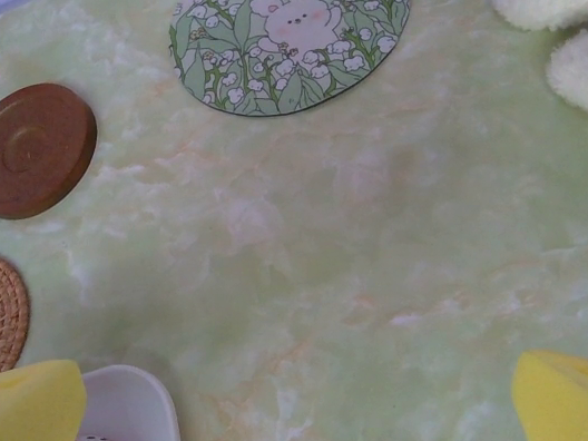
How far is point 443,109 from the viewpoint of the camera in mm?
261

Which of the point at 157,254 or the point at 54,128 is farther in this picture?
the point at 54,128

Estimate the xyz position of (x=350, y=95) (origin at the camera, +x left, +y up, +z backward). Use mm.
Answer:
(-36, 81, -279)

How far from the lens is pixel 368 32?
11.43 inches

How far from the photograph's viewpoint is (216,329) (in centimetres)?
24.9

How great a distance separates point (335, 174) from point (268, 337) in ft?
0.338

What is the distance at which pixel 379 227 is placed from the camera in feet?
0.810

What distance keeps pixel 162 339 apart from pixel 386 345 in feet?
0.420

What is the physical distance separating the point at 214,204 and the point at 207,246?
1.09 inches

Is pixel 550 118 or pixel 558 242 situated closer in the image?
pixel 558 242

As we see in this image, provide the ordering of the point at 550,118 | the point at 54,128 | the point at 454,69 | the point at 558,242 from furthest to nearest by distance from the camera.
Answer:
the point at 54,128 > the point at 454,69 > the point at 550,118 > the point at 558,242

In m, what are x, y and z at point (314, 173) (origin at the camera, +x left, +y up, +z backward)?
(-0.013, 0.029, -0.266)

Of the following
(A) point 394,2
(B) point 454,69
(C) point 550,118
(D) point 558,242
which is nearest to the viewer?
(D) point 558,242

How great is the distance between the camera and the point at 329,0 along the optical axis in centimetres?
30.7

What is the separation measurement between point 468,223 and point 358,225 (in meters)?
0.060

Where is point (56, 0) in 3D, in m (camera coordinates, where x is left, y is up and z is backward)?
(0.215, 0.199, -0.380)

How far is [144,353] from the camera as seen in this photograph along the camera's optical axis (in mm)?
254

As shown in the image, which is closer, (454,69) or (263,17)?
(454,69)

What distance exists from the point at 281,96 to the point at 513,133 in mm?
145

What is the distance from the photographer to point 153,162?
0.297m

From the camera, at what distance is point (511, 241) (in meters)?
0.229

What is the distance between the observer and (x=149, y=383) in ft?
0.765

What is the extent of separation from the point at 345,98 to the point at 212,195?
0.106 metres
